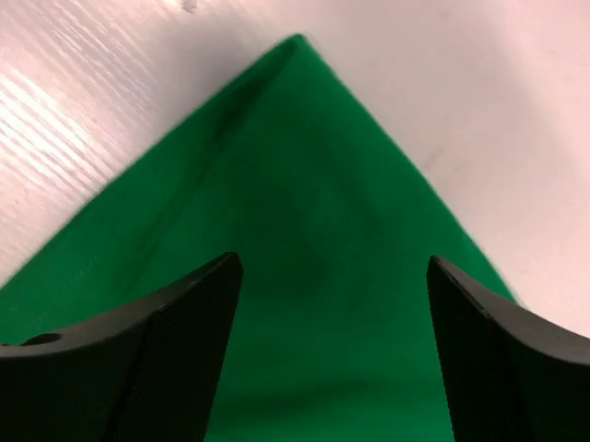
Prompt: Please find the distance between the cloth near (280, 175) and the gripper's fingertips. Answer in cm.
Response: 5.6 cm

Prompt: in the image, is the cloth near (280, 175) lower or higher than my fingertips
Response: higher

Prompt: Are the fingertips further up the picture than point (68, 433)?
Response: yes

